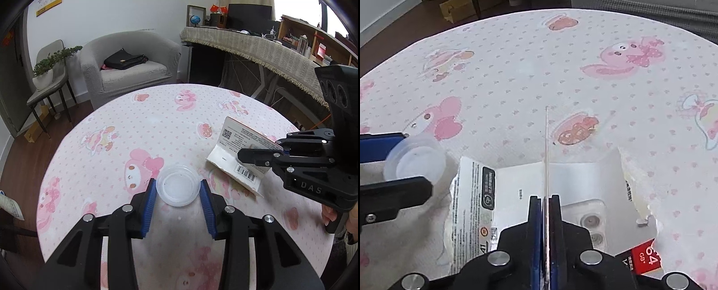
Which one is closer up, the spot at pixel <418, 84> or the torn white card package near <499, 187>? The torn white card package near <499, 187>.
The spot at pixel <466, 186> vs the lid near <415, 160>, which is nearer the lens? The spot at pixel <466, 186>.
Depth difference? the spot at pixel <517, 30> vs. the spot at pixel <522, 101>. 0.069 meters.
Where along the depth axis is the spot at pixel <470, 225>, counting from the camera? 0.123 meters.
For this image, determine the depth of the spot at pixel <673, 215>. 0.126 meters.
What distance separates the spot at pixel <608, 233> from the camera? 0.118 meters.
